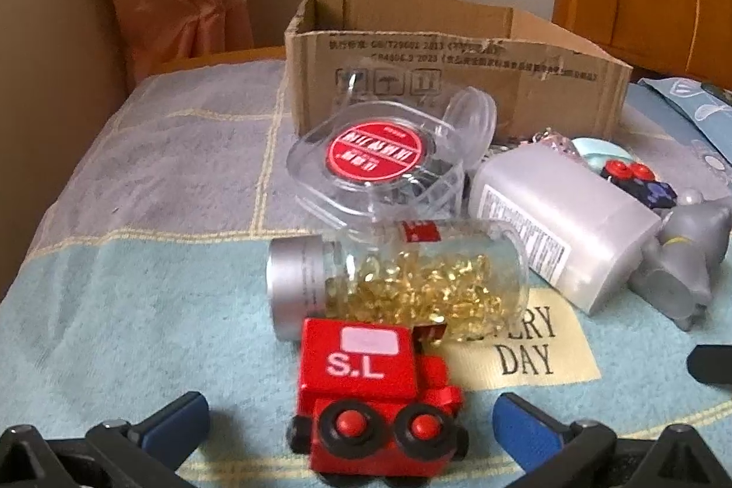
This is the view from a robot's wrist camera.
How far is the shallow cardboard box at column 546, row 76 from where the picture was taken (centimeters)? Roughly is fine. 25 cm from the camera.
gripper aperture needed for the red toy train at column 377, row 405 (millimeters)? Just about 46 mm.
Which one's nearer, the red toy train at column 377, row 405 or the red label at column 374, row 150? The nearer one is the red toy train.
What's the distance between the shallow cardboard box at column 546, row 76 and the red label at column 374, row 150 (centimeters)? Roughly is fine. approx 16 cm
